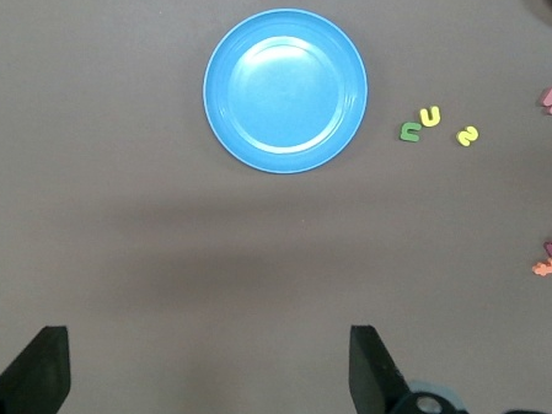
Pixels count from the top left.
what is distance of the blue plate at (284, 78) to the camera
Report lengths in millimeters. About 588 mm.
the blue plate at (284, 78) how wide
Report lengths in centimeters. 19.6 cm
